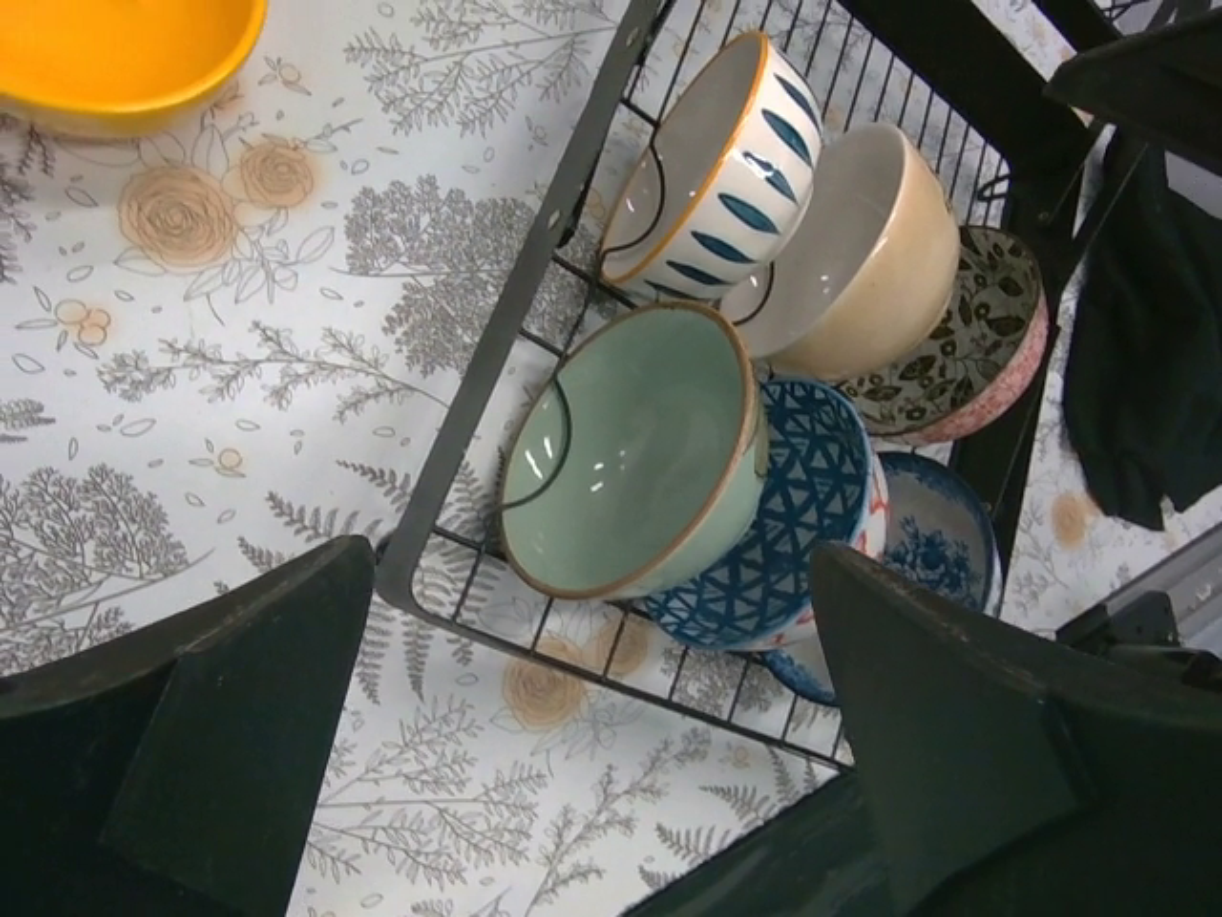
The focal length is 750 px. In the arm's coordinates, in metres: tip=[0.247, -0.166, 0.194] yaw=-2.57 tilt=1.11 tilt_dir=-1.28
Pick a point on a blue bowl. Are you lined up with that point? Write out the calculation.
Blue bowl: at (753, 593)
Spot straight below the gripper: (420, 566)
Error right in the picture ≈ 0.123 m
Error up in the picture ≈ -0.009 m
Picture right, in the arm's axes = (cos(yaw), sin(yaw)) = (cos(-2.57), sin(-2.57)) = (-0.841, -0.541)
Picture up, in the arm's axes = (-sin(yaw), cos(yaw)) = (0.541, -0.841)
Move = error right · picture right + error up · picture up = 0.123 · (-0.841, -0.541) + (-0.009) · (0.541, -0.841) = (-0.108, -0.059) m
Target = tip + move = (0.247, -0.166) + (-0.108, -0.059) = (0.139, -0.225) m
Length of the move = √((-0.108)² + (-0.059)²) = 0.123 m
Lined up (within 0.02 m)? 0.123 ≥ 0.02, so no
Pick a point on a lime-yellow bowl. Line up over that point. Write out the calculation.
Lime-yellow bowl: at (90, 67)
Spot straight below the gripper: (420, 566)
Error right in the picture ≈ -0.112 m
Error up in the picture ≈ 0.164 m
Picture right, in the arm's axes = (cos(yaw), sin(yaw)) = (cos(-2.57), sin(-2.57)) = (-0.841, -0.541)
Picture up, in the arm's axes = (-sin(yaw), cos(yaw)) = (0.541, -0.841)
Move = error right · picture right + error up · picture up = -0.112 · (-0.841, -0.541) + 0.164 · (0.541, -0.841) = (0.183, -0.077) m
Target = tip + move = (0.247, -0.166) + (0.183, -0.077) = (0.430, -0.243) m
Length of the move = √(0.183² + (-0.077)²) = 0.199 m
Lined up before the move (within 0.02 m)? 0.199 ≥ 0.02, so no
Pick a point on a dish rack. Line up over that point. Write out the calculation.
Dish rack: at (927, 65)
Spot straight below the gripper: (420, 566)
Error right in the picture ≈ 0.294 m
Error up in the picture ≈ 0.300 m
Picture right, in the arm's axes = (cos(yaw), sin(yaw)) = (cos(-2.57), sin(-2.57)) = (-0.841, -0.541)
Picture up, in the arm's axes = (-sin(yaw), cos(yaw)) = (0.541, -0.841)
Move = error right · picture right + error up · picture up = 0.294 · (-0.841, -0.541) + 0.300 · (0.541, -0.841) = (-0.085, -0.411) m
Target = tip + move = (0.247, -0.166) + (-0.085, -0.411) = (0.162, -0.577) m
Length of the move = √((-0.085)² + (-0.411)²) = 0.420 m
Lined up before the move (within 0.02 m)? 0.420 ≥ 0.02, so no
